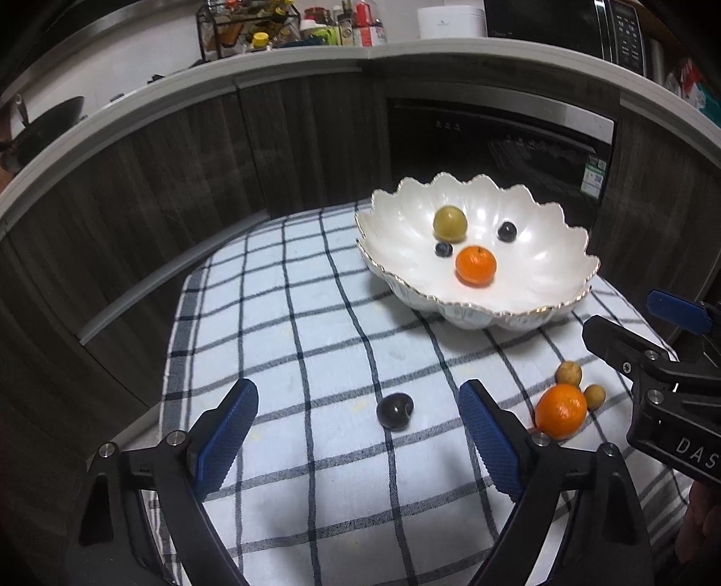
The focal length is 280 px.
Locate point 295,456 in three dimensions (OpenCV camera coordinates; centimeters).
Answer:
(-4.7, 11.7, 19.0)

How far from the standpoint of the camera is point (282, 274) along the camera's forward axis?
0.353 metres

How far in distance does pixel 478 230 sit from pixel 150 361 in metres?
0.803

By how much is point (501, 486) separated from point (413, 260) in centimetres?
30.0

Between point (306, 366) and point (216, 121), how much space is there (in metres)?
0.542

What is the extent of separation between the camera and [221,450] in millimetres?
70

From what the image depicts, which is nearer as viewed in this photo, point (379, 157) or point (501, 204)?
point (501, 204)

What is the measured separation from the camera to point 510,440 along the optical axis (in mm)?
67

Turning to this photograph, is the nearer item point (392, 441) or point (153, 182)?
point (392, 441)

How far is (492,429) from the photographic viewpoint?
0.251 feet

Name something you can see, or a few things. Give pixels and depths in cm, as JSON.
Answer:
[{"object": "white scalloped bowl", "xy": [545, 270], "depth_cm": 29.1}, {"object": "checked cloth", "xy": [293, 315], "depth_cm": 29.9}, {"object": "dark round fruit", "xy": [395, 410], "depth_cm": 19.2}, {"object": "green fruit", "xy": [449, 222], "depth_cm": 33.6}]

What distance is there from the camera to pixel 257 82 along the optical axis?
43.1 centimetres

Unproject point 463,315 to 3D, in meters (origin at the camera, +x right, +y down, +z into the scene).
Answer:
(0.083, 0.007, 0.204)

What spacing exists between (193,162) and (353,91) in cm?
46.3

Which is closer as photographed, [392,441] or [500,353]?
[392,441]

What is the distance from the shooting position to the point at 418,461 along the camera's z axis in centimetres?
17.9

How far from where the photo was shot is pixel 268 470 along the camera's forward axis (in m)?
0.181

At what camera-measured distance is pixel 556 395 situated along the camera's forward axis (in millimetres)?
163
